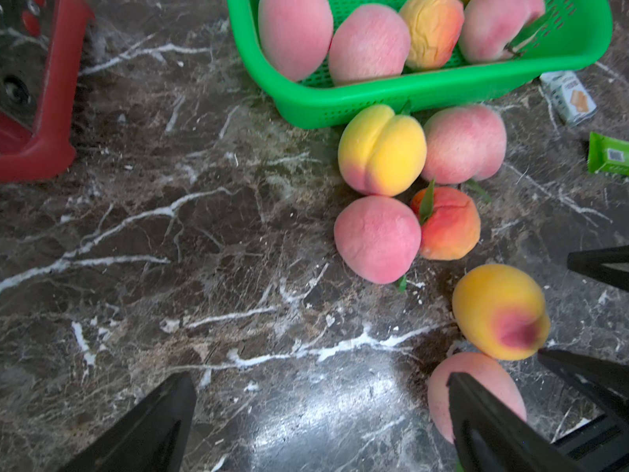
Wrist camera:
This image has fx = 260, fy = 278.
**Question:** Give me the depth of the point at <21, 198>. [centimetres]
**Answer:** 24.9 cm

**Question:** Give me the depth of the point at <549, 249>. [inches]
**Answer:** 12.7 in

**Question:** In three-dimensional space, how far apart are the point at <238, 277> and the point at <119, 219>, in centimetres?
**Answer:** 12.4 cm

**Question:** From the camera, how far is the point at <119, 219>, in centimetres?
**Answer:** 25.7 cm

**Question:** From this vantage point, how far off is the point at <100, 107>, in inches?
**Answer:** 10.7 in

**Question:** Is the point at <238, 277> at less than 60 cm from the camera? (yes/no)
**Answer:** Yes

